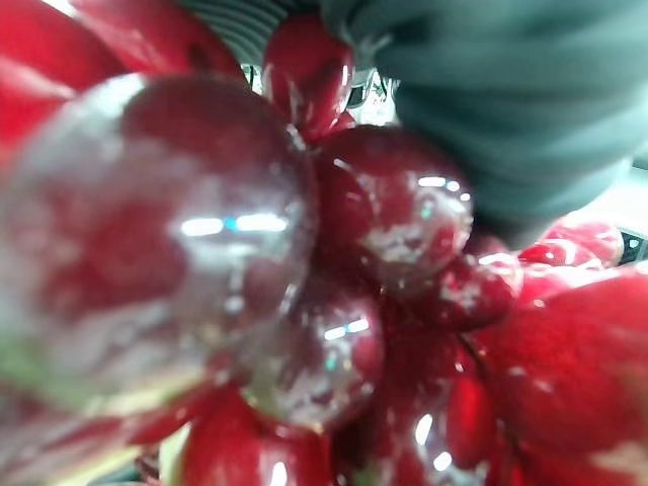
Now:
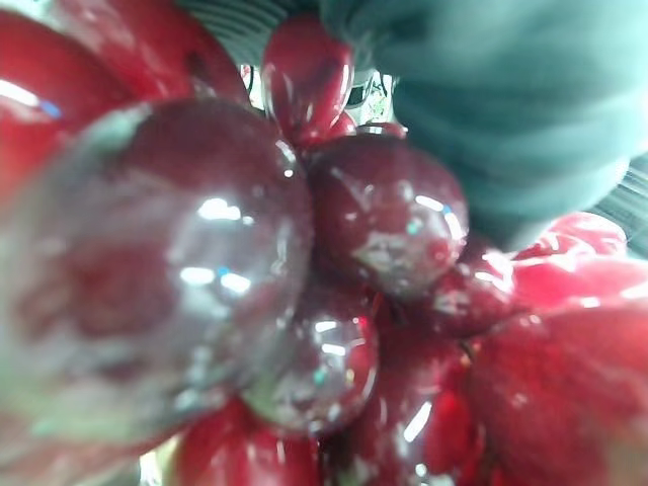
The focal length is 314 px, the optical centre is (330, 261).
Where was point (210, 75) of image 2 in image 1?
on the gripper
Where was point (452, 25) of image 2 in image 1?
moved
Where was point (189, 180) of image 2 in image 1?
moved
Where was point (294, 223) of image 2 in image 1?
moved
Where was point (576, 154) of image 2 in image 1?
moved
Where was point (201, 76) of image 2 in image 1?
on the gripper
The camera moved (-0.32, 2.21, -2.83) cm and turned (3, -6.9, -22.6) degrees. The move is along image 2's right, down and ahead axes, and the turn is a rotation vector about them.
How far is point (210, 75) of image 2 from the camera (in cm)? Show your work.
Same point in image 1: it moves with the camera, so can't triangulate
Estimated depth: about 5.8 cm
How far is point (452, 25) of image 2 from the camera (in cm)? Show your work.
Same point in image 1: it moved, so can't triangulate
Estimated depth: about 4.6 cm
